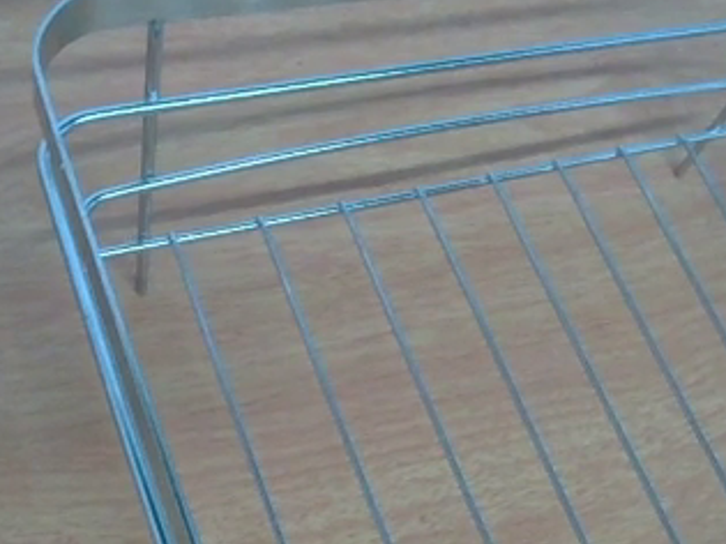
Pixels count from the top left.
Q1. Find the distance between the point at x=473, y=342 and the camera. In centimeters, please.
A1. Close to 32.2cm.

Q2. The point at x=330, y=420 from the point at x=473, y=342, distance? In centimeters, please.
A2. roughly 6.3cm

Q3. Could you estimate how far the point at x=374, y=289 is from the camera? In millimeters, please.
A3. Approximately 319mm.

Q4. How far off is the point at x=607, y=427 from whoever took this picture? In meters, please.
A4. I'd say 0.324m.

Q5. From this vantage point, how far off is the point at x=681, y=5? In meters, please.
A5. 0.448m, roughly.

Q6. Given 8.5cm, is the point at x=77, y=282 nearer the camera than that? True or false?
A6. False

